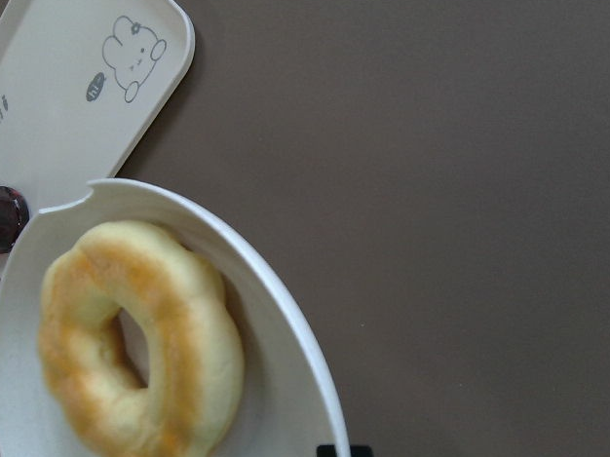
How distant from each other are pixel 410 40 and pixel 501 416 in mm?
223

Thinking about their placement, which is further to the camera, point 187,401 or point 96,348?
point 96,348

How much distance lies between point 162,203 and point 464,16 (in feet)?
0.654

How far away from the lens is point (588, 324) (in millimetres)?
231

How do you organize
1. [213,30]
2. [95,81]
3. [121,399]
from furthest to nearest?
[95,81]
[213,30]
[121,399]

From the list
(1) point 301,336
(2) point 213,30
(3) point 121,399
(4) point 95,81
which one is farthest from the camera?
(4) point 95,81

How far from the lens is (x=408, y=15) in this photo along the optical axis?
0.892 ft

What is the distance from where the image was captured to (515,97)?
0.246 m

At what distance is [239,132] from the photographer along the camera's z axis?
32.7 cm

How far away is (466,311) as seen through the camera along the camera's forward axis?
25.8cm

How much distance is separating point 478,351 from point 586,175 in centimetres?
11.0

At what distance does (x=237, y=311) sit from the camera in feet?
0.633

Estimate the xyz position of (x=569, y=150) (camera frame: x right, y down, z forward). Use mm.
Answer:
(138, -41, 234)

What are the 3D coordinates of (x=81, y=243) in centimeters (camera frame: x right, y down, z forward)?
(-9.7, 0.6, 19.5)

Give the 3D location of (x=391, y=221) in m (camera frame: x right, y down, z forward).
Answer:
(0.053, -0.004, 0.277)

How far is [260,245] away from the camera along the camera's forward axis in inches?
12.56

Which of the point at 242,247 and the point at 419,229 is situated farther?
the point at 419,229

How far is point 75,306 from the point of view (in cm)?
19.2

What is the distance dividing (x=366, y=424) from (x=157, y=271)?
0.179 m

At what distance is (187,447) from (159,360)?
0.114ft

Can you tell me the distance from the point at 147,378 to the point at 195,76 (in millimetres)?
236

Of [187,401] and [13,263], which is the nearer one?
[187,401]

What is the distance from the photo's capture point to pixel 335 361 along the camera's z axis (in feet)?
0.965
